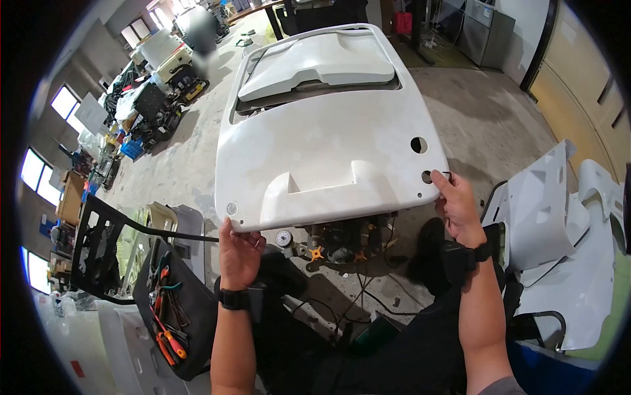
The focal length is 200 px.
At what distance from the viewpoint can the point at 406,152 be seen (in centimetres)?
30.1

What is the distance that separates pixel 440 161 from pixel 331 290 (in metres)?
0.697

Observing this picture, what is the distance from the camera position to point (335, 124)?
317mm

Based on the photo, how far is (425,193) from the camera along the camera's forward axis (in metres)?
0.290

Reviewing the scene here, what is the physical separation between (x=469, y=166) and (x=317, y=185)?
0.964 m

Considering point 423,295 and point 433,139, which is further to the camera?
point 423,295

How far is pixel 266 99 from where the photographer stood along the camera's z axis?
0.402 meters

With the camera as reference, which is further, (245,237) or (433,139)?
(245,237)

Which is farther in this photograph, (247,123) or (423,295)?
(423,295)

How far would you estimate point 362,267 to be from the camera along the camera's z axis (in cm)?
79.1

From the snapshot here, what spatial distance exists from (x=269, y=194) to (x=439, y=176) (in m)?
0.265

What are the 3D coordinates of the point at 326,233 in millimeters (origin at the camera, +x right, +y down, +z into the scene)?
(-16, 94, 764)

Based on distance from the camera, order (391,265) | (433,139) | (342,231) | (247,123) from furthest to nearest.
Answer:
(391,265) > (342,231) > (247,123) > (433,139)

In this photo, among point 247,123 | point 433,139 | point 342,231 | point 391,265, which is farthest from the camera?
point 391,265

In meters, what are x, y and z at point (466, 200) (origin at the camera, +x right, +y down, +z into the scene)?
(0.206, -0.012, 0.258)

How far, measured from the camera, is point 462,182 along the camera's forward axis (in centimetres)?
27.5

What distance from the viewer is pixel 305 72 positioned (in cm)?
35.1

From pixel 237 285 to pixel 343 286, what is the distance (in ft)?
1.948

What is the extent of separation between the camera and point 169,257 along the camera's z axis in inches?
19.31

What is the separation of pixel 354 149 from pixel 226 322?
0.363 metres

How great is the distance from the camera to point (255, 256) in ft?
1.177

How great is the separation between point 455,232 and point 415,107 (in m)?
0.223

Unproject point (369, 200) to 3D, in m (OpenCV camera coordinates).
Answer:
(0.056, -0.011, 0.286)
